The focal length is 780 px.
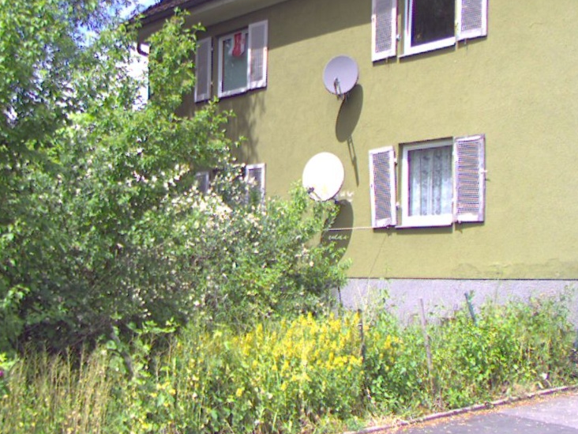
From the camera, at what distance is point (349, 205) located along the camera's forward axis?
14263 mm

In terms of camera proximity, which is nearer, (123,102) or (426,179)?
(123,102)

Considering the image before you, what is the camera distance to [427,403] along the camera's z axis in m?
8.46

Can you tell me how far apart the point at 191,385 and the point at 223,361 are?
16.2 inches

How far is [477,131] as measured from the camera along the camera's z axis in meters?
12.8

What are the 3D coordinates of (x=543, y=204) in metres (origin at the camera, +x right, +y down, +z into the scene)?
(3.58, -0.15, 12.16)

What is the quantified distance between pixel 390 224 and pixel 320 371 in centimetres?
642

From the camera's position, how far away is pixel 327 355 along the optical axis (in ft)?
25.8

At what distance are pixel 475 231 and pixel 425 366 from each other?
14.2 feet

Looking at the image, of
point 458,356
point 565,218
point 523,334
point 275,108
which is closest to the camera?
point 458,356

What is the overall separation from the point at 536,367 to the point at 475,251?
2.44 meters

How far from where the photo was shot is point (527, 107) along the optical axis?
12432 mm

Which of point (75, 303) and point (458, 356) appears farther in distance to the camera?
point (458, 356)

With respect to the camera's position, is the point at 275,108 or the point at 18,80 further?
the point at 275,108

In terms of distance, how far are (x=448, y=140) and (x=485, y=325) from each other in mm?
4072

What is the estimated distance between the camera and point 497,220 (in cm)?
1258

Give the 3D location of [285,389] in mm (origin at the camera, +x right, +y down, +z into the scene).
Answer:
(-40, 1461, 6927)

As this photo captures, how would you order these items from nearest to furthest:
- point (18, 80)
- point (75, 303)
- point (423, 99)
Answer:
point (18, 80) → point (75, 303) → point (423, 99)

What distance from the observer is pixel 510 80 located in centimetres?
1267

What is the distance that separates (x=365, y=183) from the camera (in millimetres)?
14090

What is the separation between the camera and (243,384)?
6602 millimetres

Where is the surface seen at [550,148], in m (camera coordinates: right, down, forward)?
(3.65, -0.92, 12.17)

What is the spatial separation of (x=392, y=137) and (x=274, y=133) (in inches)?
101
